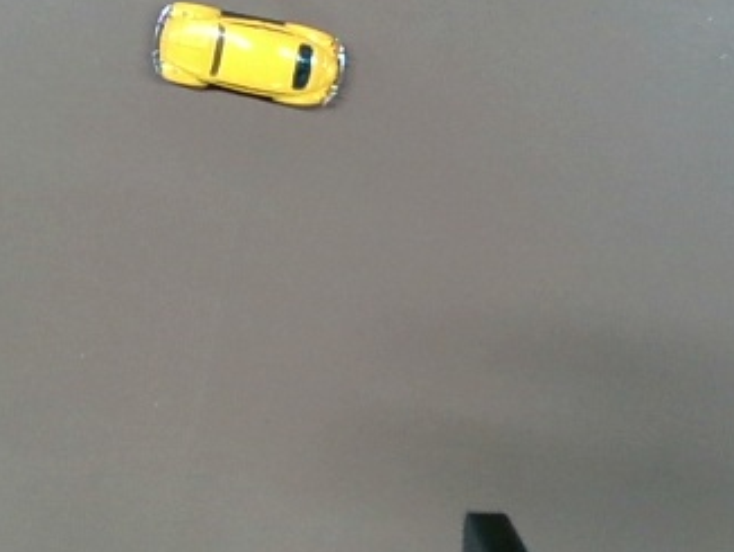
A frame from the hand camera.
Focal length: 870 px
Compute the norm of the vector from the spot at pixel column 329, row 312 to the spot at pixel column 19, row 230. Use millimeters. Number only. 206
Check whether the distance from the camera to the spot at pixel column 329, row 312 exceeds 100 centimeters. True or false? false
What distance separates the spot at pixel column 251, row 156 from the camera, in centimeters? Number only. 53.4
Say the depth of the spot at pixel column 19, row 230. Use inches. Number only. 21.2
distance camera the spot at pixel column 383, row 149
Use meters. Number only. 0.536
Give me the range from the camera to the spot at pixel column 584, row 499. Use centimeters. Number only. 59.4
